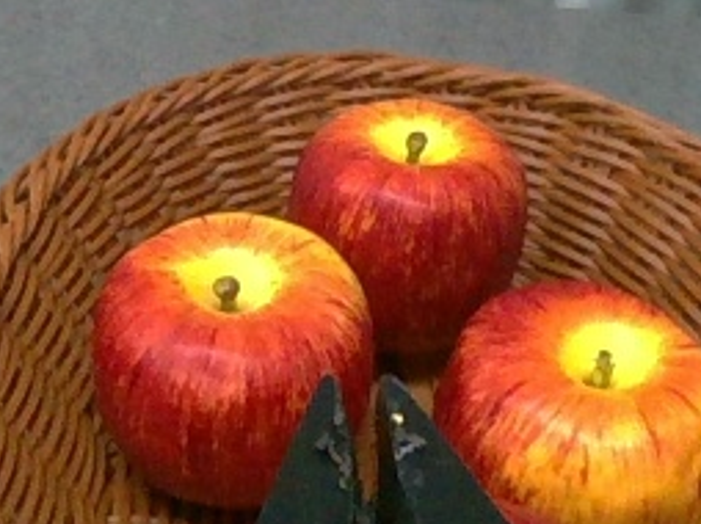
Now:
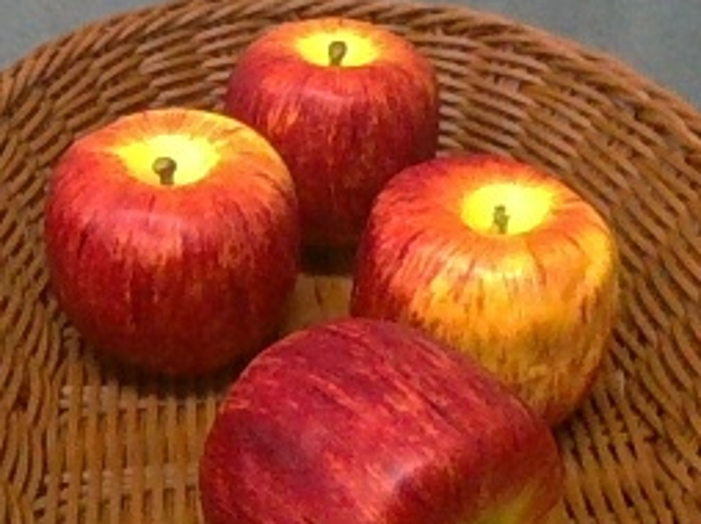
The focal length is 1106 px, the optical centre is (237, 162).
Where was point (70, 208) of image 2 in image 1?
[122, 339]
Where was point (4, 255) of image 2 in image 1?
[47, 368]
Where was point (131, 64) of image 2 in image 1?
[187, 135]
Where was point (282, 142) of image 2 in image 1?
[355, 249]
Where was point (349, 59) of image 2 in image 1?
[429, 154]
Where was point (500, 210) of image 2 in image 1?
[605, 357]
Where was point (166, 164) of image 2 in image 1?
[229, 284]
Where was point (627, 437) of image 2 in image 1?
out of view
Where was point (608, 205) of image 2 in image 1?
out of view
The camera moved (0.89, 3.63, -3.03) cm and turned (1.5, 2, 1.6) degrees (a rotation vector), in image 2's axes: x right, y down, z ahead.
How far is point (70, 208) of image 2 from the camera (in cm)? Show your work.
Same point in image 1: (122, 339)
Lens distortion: small
Corrected for the turn = (122, 339) rotated by (-1.5, -2, -1.6) degrees = (88, 373)
Shift in y = 373 - 208 = 165 px
Pixels from centre = 373 - 162 = 211 px
Depth = (focal length * move down - pixels from centre * move ahead) / shift = (1106 * 3.63 - 211 * (-3.03)) / 165 = (4014.78 - (-639.33)) / 165 = 4654.11 / 165 = 28.2 cm
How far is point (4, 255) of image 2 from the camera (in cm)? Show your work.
Same point in image 1: (47, 368)
Lens distortion: small
Corrected for the turn = (47, 368) rotated by (-1.5, -2, -1.6) degrees = (12, 405)
Shift in y = 405 - 255 = 150 px
Pixels from centre = 405 - 162 = 243 px
Depth = (focal length * move down - pixels from centre * move ahead) / shift = (1106 * 3.63 - 243 * (-3.03)) / 150 = (4014.78 - (-736.29)) / 150 = 4751.07 / 150 = 31.7 cm
